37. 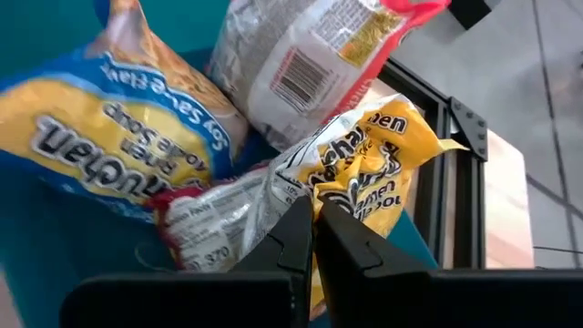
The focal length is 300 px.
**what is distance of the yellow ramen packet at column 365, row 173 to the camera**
5.0 inches.

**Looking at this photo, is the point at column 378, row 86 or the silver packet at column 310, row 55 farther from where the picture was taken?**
The point at column 378, row 86.

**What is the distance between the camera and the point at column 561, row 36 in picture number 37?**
132.0 inches.

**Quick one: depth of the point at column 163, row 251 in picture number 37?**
6.9 inches.

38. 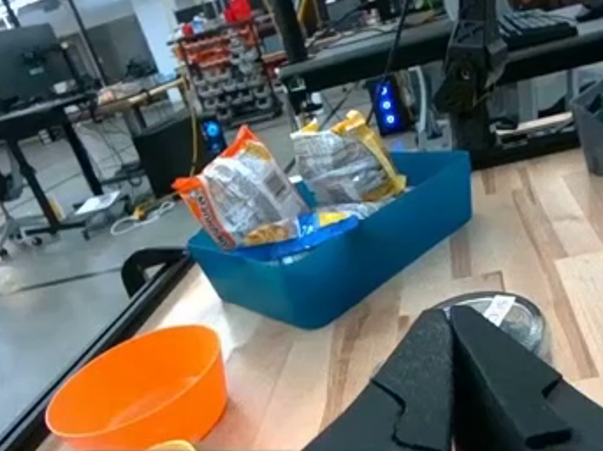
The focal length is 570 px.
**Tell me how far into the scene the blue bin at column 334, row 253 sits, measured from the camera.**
18.7 inches.

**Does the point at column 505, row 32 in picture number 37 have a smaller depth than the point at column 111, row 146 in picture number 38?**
Yes.

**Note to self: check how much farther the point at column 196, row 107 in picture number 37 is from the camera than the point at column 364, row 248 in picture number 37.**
3.5 inches.

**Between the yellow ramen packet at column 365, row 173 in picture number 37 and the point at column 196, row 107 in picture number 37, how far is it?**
3.7 inches.

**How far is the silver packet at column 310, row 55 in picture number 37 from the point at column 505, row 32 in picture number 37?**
138.3 inches.

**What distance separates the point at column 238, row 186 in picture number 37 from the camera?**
6.1 inches.

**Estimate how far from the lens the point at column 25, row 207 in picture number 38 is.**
200.7 inches.

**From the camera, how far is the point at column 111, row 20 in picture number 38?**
194.3 inches.

